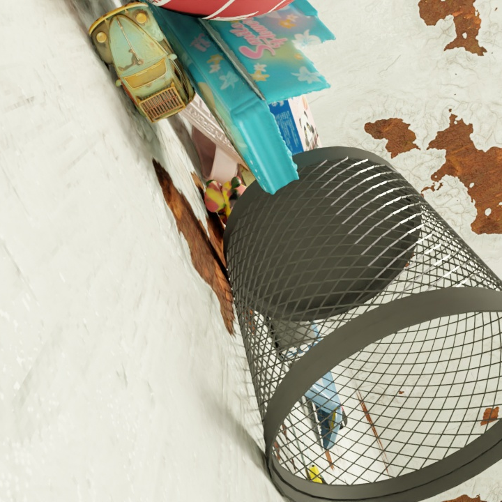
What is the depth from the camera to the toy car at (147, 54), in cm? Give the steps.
Opposite edges: (112, 10), (171, 115)
True size parallel to the image plane ≈ 8.7 cm
Apparent size = √((171 - 112)² + (115 - 10)²) = 120 px
Focal length ≈ 640 px
Depth = focal length · true size / apparent size = 640 · 8.7 / 120 = 46.4 cm
